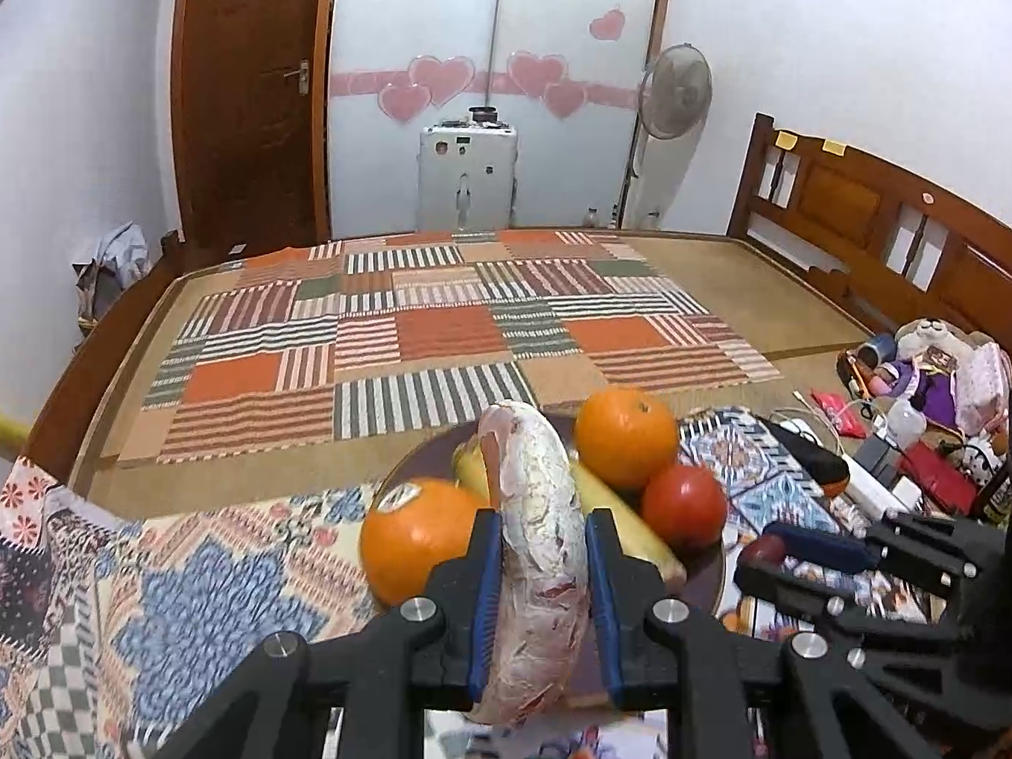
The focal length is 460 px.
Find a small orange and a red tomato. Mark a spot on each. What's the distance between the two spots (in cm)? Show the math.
Small orange: pixel (627, 436), depth ~ 24.8 cm
Red tomato: pixel (685, 506), depth ~ 22.1 cm
Offset in the image plane ~ 4.3 cm
Depth offset = 24.8 - 22.1 = 2.7 cm
Distance = sqrt(offset in the image plane**2 + depth offset**2) = sqrt(4.3**2 + 2.7**2) = 5.1 cm
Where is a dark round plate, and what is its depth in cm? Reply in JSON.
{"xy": [428, 459], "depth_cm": 27.5}
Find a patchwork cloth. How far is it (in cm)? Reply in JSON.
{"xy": [378, 335], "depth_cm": 75.7}
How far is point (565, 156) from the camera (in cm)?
194.8
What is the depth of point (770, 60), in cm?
118.3
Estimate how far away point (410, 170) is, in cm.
175.9
